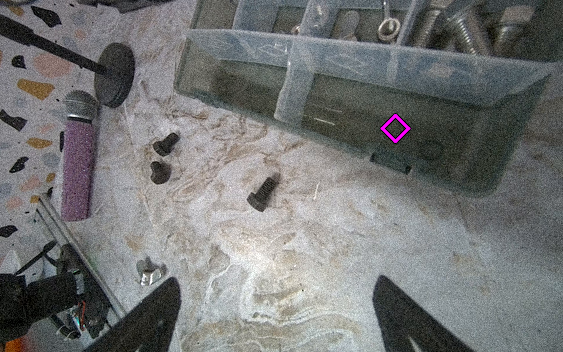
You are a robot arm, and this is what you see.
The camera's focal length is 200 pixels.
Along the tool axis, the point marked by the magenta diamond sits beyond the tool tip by 11.0 cm.
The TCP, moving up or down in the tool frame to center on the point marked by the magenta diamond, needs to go 4.5 cm up.
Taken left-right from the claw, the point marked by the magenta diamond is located 10.3 cm right.
